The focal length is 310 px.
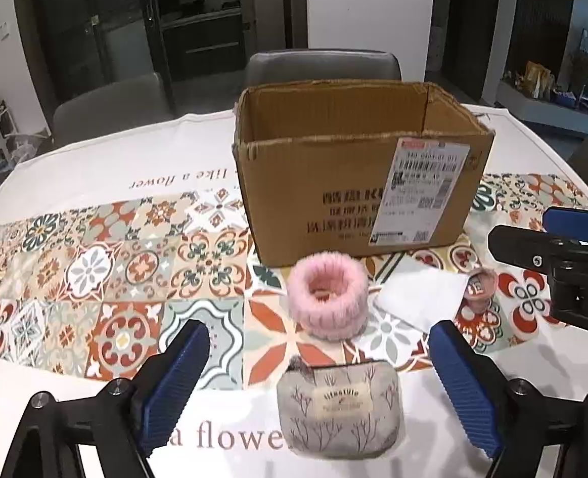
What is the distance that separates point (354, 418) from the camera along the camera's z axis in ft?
0.688

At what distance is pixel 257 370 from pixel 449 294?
20.0 cm

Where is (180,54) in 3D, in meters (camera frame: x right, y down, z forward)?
(-1.256, -1.962, 2.765)

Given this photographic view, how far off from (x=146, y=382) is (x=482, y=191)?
0.473 metres

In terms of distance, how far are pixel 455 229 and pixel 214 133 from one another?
0.466 m

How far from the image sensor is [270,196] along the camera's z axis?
0.260m

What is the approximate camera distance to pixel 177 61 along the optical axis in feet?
9.220

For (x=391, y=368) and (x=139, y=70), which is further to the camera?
(x=139, y=70)

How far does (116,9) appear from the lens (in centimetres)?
194.9

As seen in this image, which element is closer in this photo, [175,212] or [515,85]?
[175,212]

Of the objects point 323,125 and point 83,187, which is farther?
point 83,187

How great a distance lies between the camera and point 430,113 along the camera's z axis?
34.1 cm

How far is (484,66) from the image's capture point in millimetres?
2110

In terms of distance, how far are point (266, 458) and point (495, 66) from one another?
2952 mm

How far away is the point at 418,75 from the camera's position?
130.4 centimetres

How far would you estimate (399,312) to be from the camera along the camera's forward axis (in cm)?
28.2

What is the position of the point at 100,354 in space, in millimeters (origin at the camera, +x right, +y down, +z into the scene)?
(-210, 122, 271)

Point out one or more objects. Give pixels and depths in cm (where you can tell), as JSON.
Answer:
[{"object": "grey pouch", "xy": [339, 409], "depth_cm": 21.7}, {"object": "white folded cloth", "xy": [424, 298], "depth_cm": 28.8}, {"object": "open cardboard box", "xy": [363, 184], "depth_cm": 25.8}, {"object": "fluffy pink ring", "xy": [326, 294]}, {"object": "patterned tile runner", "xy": [85, 270], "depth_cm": 35.3}]
